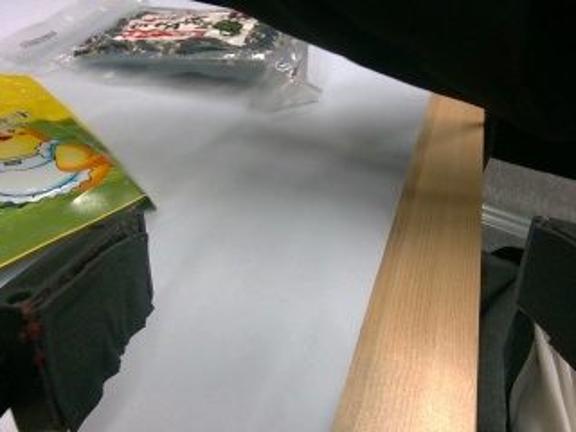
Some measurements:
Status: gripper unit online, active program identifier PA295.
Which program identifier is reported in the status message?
PA295
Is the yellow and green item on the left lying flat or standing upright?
The yellow and green item is lying flat on the white surface.
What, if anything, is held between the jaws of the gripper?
Nothing at all
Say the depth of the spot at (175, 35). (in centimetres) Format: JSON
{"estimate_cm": 32.9}
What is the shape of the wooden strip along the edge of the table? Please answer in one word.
Rectangular
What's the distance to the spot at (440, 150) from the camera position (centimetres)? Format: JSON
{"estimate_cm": 32.4}
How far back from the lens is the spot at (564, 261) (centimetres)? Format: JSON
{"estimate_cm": 7.7}
